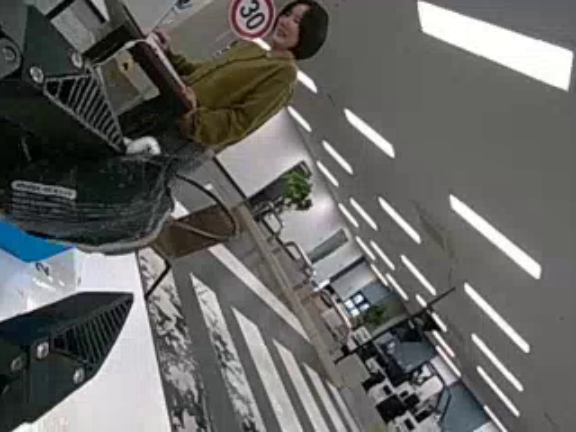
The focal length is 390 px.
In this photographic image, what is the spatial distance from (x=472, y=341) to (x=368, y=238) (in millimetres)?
2855

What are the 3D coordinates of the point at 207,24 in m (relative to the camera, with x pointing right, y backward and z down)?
(-0.976, -4.653, -2.327)

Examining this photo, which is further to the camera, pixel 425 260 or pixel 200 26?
pixel 425 260

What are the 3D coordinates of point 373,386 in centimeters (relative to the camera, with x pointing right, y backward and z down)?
(150.2, -703.7, 302.3)

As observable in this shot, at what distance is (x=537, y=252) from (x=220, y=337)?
3.043m

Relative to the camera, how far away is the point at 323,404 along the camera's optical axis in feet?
15.619

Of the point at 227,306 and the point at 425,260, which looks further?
the point at 425,260

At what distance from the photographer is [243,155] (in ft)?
20.899

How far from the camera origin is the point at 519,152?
310.8cm

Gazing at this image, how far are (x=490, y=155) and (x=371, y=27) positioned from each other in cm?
170.2

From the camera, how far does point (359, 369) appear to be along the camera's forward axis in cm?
677.0

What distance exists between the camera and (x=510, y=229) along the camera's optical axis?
4.002 metres

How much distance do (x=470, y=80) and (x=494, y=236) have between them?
1.890 m

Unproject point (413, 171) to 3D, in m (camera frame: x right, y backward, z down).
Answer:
(1.635, -5.255, -0.583)

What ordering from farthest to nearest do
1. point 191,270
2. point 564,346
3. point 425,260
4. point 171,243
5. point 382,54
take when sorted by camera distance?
point 425,260, point 564,346, point 382,54, point 191,270, point 171,243

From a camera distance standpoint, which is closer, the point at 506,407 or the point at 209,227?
the point at 209,227

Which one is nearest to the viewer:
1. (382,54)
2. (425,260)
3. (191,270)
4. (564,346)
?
(191,270)

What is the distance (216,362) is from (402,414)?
18.372 ft

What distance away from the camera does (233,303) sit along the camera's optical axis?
3997mm

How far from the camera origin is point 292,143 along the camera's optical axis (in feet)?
21.284

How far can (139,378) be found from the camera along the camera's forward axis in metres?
0.467

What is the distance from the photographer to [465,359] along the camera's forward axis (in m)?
7.167

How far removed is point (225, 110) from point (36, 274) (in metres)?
1.205
